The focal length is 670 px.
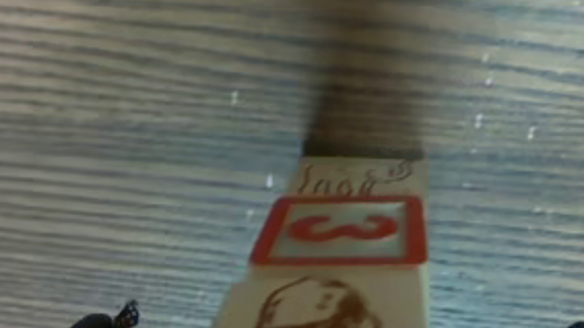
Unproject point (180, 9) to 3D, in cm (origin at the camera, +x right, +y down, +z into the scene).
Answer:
(-2.6, -3.7, 16.1)

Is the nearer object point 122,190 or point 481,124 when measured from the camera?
point 481,124

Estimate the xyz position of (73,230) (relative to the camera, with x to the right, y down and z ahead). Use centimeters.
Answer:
(-5.7, 1.7, 18.5)

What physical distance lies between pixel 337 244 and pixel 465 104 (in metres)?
0.059

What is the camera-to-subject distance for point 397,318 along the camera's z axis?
0.312ft

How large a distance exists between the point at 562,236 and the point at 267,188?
0.247 ft

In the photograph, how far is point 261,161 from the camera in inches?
6.71

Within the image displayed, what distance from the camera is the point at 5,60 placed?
17.2cm

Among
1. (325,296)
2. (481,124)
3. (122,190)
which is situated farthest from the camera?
(122,190)

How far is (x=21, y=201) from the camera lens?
18.5 cm

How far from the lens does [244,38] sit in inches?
6.32

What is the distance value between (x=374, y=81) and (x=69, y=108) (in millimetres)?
77

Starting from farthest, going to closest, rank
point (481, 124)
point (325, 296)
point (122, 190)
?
point (122, 190)
point (481, 124)
point (325, 296)

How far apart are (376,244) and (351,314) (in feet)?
0.073

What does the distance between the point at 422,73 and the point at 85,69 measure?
8.3cm

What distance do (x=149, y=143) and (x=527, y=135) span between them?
0.094 m

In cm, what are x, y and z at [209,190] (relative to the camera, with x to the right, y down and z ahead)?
(-2.1, 0.7, 17.5)

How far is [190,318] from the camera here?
0.188 meters

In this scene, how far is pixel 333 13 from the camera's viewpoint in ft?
0.509

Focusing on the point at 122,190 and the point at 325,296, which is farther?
the point at 122,190

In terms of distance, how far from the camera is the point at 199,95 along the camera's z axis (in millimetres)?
167

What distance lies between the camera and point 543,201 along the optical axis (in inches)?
6.37
